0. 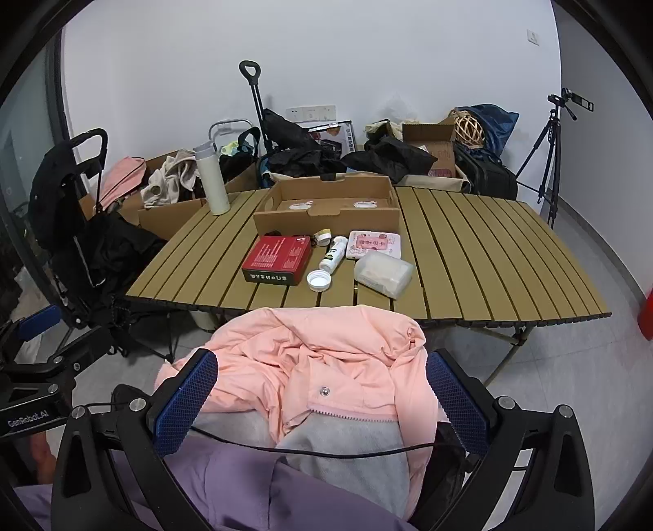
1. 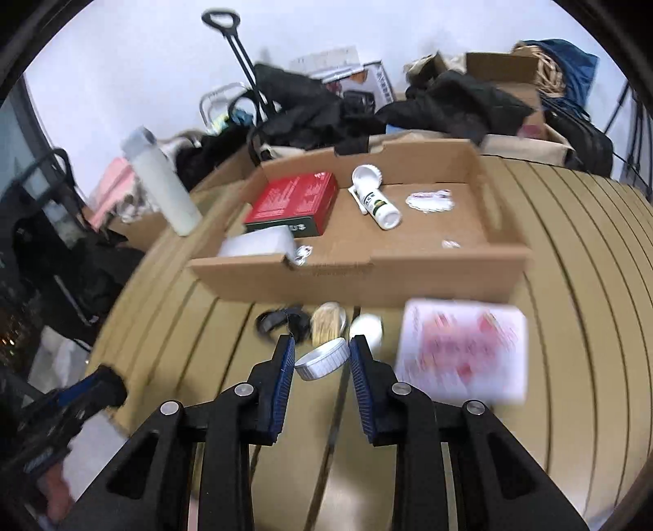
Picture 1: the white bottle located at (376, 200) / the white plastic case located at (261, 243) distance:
137 mm.
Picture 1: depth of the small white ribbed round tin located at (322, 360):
114 mm.
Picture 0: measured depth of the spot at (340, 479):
188 mm.
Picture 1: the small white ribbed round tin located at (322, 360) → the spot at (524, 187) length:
382 mm.
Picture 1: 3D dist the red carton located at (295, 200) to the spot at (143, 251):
754 mm.
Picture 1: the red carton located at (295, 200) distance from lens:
307 mm.
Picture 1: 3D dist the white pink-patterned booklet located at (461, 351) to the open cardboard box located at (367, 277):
91 mm.
